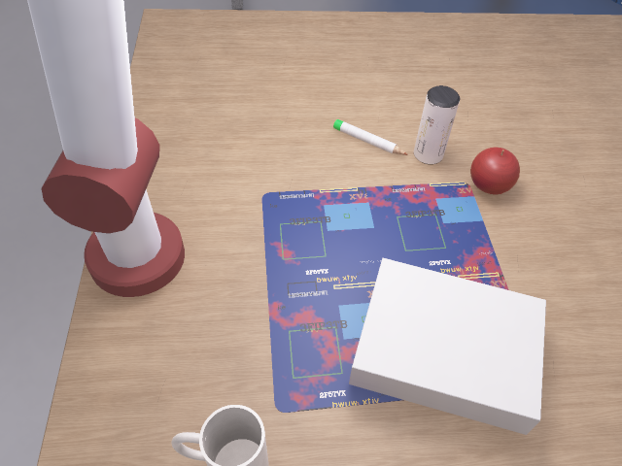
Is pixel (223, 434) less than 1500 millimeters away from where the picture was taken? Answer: Yes
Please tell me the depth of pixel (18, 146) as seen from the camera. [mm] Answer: 2180
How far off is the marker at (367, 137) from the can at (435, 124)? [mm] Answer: 136
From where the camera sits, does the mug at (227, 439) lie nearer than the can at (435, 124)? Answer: Yes
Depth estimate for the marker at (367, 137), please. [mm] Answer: 980
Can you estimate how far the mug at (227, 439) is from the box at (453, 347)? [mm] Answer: 294
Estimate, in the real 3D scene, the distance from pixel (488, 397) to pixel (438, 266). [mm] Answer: 231
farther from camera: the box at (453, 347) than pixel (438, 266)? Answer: No
